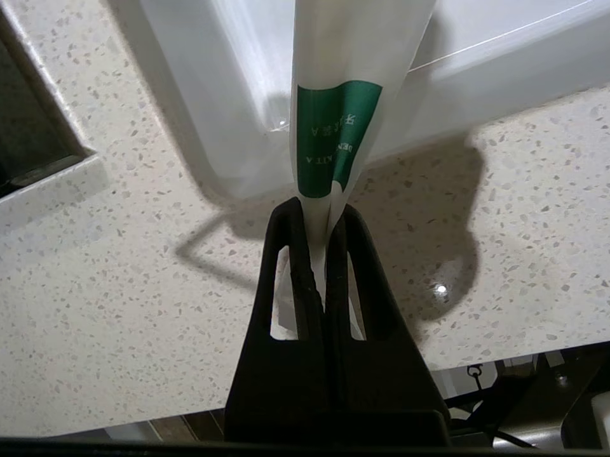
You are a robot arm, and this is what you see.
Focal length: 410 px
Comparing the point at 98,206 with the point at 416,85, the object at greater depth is the point at 98,206.
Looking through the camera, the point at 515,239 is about 8in away.
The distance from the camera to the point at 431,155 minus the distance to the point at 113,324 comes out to -3in.
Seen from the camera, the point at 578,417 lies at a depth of 13in.
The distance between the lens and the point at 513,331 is 9in.
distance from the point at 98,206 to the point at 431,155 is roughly 7in
